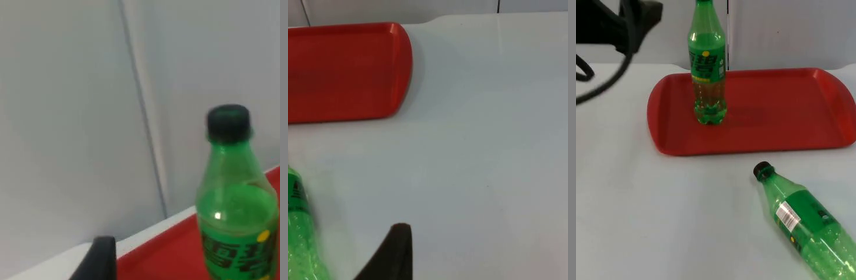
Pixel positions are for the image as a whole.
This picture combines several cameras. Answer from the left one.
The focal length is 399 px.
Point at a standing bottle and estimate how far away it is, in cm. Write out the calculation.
Position in the image: (235, 204)
Endpoints: (196, 203), (278, 203)
Apparent size = 278 - 196 = 82 px
Physical size ≈ 5.9 cm
Distance from the camera = focal length · physical size / apparent size = 399 · 5.9 / 82 = 28.7 cm
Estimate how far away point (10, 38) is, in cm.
38.9
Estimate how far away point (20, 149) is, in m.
0.446
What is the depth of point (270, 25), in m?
0.518
